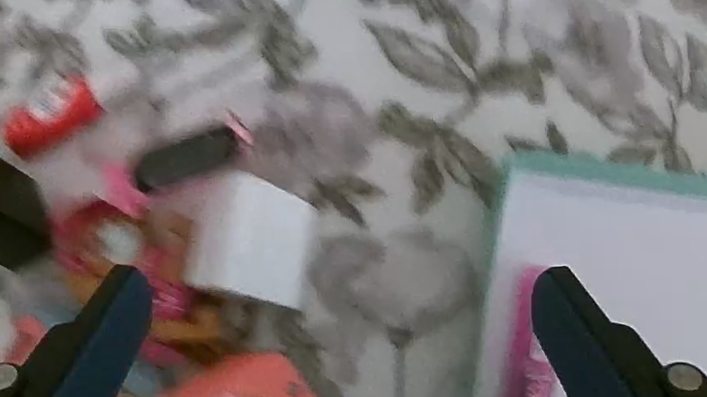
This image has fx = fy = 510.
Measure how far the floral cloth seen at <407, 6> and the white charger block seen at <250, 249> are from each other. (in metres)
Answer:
0.159
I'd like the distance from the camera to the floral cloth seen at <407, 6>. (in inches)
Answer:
10.5
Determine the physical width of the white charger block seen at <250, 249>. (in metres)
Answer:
0.045
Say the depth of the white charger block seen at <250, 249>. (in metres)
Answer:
0.174
